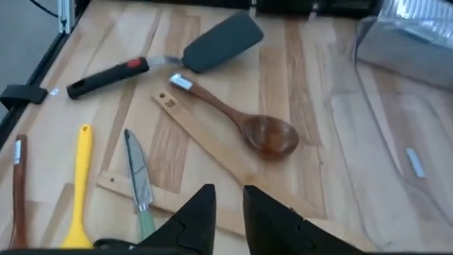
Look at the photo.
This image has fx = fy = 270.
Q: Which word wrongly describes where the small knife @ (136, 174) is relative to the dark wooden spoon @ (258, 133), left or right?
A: Right.
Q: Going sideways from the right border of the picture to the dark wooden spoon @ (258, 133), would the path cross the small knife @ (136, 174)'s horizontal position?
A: No.
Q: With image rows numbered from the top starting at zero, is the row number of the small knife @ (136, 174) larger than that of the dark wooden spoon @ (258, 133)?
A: Yes.
